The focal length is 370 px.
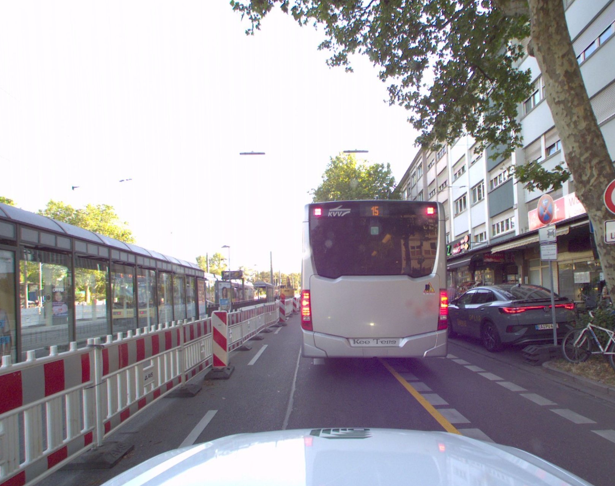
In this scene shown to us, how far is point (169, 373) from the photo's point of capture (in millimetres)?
5139

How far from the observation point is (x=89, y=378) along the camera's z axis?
132 inches

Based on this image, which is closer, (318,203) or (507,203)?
(318,203)

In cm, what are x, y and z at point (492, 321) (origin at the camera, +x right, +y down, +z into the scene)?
(439, 183, 825)

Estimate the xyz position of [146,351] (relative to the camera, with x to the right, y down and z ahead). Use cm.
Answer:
(-193, 131, 447)

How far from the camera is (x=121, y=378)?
3.89 metres

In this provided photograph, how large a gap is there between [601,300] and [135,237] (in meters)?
67.5

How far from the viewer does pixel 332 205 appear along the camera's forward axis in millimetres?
6358

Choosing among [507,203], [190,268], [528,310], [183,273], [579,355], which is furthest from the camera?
[507,203]

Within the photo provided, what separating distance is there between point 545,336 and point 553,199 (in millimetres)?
2917

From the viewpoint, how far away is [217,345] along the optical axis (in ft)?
22.5

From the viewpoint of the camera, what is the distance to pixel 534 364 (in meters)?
6.64

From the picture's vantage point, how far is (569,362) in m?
6.06

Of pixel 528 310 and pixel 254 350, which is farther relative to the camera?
pixel 254 350

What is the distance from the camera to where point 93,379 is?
340 centimetres

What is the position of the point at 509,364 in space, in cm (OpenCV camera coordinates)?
(415, 244, 700)

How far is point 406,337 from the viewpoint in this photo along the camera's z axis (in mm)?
5882

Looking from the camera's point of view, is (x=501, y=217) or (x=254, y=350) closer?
(x=254, y=350)

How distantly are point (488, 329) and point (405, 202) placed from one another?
14.6ft

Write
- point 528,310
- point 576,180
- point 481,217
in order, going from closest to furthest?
point 576,180, point 528,310, point 481,217

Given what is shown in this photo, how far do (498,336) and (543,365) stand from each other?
167 centimetres

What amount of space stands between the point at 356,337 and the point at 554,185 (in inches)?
182

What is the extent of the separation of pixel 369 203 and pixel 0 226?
565cm
